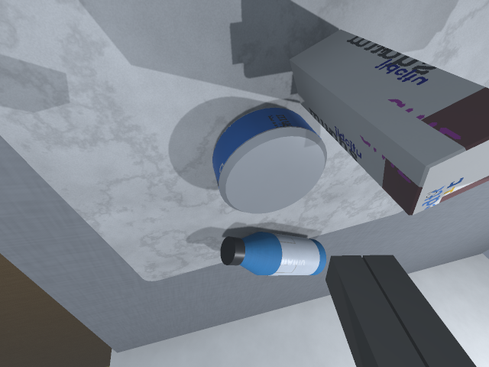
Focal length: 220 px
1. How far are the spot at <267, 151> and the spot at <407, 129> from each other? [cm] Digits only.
7.6
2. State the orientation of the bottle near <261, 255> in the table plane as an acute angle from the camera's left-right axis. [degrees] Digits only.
34
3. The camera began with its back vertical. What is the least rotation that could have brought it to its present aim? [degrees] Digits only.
42
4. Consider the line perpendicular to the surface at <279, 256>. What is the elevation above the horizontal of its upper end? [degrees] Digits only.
38
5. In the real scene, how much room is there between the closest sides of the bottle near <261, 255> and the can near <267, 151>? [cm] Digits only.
5.7
